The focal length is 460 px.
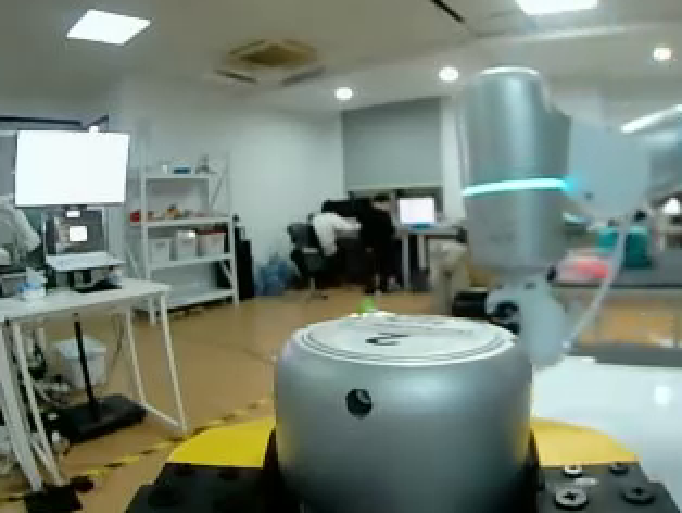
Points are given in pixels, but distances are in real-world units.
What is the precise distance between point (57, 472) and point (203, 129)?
4230 mm

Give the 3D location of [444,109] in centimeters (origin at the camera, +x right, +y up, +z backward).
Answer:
(119.0, 172.7, -512.9)

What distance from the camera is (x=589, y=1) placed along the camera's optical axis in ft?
8.99

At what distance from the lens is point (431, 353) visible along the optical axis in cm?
7.5

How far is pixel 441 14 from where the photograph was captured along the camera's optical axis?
330.5cm

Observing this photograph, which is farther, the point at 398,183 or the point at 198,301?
the point at 398,183

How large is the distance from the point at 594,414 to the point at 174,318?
4401 millimetres

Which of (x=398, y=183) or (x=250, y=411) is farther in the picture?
(x=398, y=183)

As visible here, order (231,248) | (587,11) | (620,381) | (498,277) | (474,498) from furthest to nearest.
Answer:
1. (231,248)
2. (587,11)
3. (620,381)
4. (498,277)
5. (474,498)

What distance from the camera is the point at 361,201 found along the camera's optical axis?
546.9 centimetres

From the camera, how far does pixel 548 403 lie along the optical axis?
593 millimetres

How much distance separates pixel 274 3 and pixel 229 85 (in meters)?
2.23

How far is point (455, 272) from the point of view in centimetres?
388.8

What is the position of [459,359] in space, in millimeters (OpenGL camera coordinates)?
(19, -17, -74)

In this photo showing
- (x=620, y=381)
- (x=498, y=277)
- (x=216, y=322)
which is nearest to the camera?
(x=498, y=277)

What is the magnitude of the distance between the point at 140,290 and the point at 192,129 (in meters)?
3.49

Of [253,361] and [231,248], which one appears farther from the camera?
[231,248]

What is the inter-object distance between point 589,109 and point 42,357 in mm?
5306

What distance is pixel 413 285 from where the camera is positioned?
5.37 metres

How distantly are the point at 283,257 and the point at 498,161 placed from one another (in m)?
5.43

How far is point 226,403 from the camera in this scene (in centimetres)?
248.4

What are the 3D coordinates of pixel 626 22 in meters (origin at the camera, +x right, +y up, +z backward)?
(2.376, 1.990, -2.990)

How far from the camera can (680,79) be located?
12.062 ft
